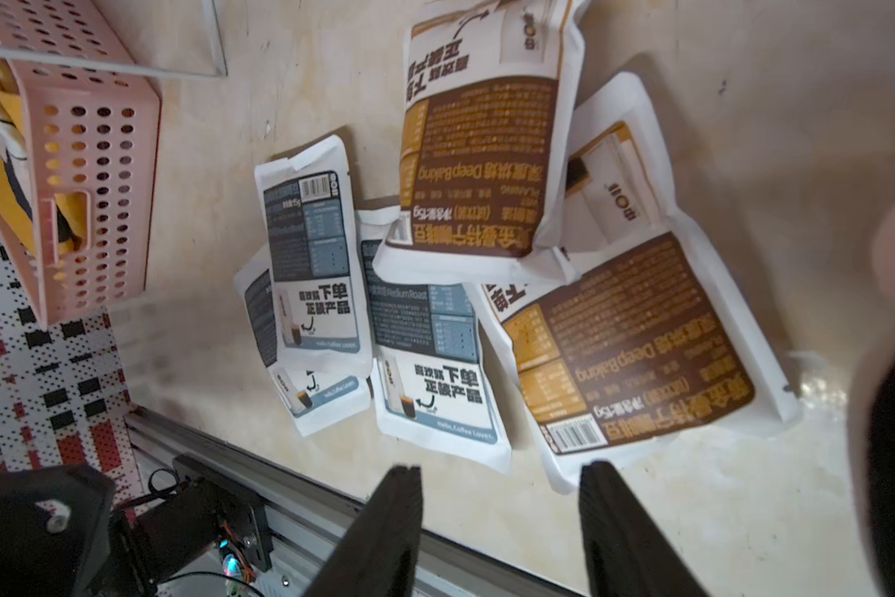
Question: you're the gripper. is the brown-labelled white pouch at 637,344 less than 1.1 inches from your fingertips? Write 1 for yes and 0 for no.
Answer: 0

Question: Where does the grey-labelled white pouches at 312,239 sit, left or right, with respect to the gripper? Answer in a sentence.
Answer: Horizontally, the grey-labelled white pouches at 312,239 is offset from the gripper to the left.

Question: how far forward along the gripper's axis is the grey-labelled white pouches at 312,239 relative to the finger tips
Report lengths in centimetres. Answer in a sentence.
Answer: Only counting the approach direction, the grey-labelled white pouches at 312,239 is forward of the fingertip plane by 15.7 centimetres.

